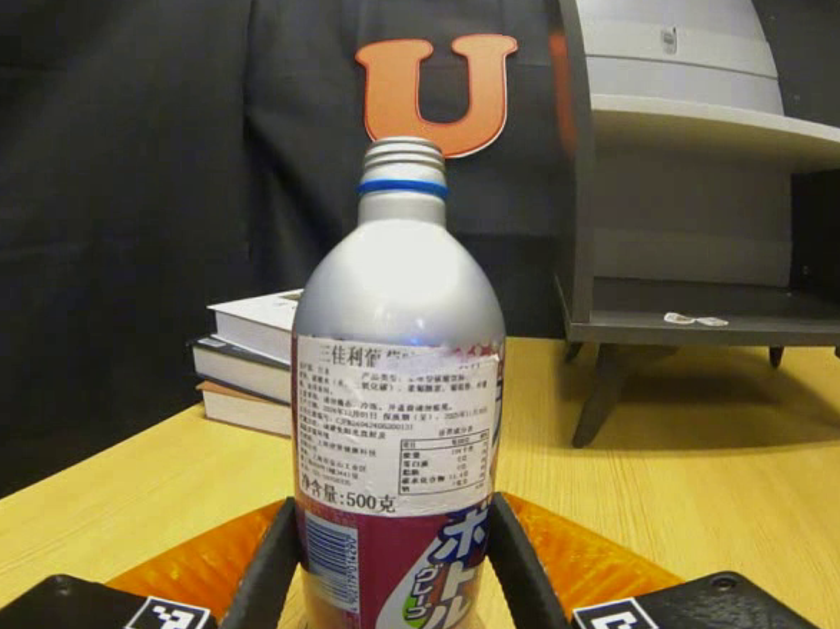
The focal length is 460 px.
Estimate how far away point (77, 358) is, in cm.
64.1
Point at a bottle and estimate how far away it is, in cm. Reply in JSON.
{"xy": [401, 325], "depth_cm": 10.1}
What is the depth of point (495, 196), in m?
0.73
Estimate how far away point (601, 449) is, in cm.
37.4
